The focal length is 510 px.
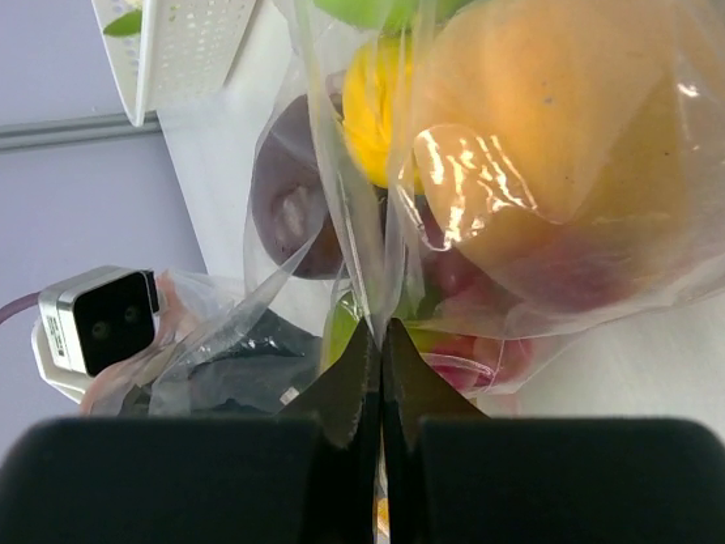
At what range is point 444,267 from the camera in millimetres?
135

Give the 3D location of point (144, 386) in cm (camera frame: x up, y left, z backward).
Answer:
(-4.9, 9.3, -22.3)

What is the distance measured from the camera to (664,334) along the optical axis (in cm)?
16.2

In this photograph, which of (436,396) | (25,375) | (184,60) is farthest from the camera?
(25,375)

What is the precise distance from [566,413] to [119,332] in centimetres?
20.9

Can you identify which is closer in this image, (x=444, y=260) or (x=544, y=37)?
(x=544, y=37)

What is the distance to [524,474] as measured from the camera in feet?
0.104

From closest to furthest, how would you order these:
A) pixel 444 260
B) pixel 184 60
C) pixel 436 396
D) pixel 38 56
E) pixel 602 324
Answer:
pixel 436 396 < pixel 444 260 < pixel 602 324 < pixel 184 60 < pixel 38 56

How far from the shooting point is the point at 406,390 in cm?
9.1

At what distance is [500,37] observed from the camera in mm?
106

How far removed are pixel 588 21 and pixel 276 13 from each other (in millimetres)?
303

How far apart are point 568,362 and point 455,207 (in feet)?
0.380

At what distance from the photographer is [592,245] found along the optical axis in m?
0.111

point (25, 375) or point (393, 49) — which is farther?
point (25, 375)

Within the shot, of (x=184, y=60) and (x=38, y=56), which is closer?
(x=184, y=60)

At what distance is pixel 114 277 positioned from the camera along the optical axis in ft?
0.817

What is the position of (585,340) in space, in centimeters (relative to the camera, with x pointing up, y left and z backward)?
(-2.6, -8.5, -19.1)

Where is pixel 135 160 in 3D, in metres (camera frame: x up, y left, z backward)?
(0.182, 0.369, -0.844)

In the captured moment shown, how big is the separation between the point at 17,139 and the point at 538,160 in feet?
2.862

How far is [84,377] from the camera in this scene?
24.1 centimetres

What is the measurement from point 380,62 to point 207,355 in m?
0.170

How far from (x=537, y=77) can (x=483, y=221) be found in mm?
32

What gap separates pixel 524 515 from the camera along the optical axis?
0.099 ft
